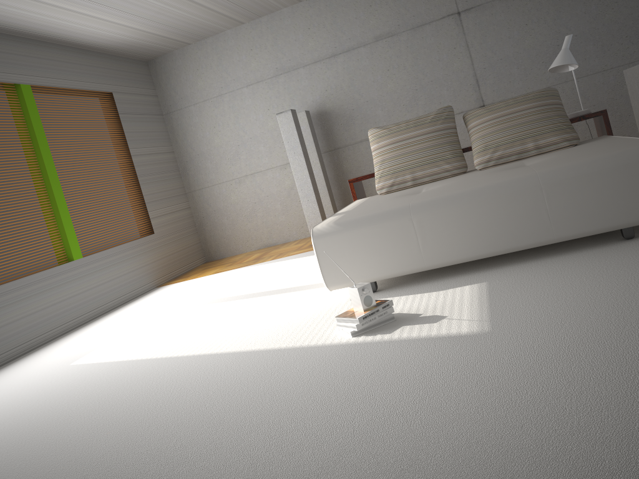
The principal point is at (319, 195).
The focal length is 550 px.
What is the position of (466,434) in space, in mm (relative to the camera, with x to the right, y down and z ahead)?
(438, 712, 1643)

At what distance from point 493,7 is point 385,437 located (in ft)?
20.6

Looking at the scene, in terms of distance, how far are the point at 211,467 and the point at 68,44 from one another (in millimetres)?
6058

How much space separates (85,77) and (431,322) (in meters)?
5.71

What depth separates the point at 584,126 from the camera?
6.73 meters

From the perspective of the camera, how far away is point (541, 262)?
3.24 meters

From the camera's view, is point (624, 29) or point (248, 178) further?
point (248, 178)

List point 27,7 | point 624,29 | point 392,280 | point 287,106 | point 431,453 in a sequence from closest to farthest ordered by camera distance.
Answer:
1. point 431,453
2. point 392,280
3. point 27,7
4. point 624,29
5. point 287,106

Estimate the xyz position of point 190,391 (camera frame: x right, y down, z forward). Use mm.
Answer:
(-634, 968, 2715)

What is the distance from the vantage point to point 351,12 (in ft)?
24.0

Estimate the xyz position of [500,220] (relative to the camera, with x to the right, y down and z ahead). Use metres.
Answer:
(1.08, 0.15, 3.29)

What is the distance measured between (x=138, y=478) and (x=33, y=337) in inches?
148

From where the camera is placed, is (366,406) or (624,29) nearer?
(366,406)

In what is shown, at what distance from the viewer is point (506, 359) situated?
2074 millimetres

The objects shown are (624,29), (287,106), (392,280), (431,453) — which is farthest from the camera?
(287,106)

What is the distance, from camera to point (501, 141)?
4.38 metres

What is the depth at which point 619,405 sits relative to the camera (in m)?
1.57

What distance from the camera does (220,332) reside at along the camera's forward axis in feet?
12.3

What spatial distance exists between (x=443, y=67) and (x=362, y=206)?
3607 millimetres

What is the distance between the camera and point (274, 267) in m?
5.97

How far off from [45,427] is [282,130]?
4550 millimetres

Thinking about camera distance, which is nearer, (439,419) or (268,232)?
(439,419)

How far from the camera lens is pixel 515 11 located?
679cm
